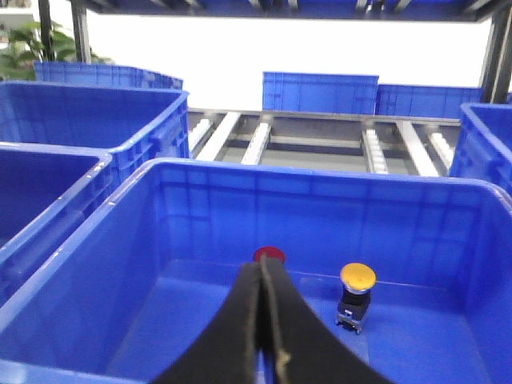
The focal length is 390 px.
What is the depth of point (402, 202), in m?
0.48
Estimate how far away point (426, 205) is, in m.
0.48
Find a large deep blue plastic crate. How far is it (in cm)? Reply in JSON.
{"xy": [38, 119], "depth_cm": 89.2}
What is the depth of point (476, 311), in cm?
46.2
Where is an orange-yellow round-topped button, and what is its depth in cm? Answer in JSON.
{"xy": [358, 276], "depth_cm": 44.3}
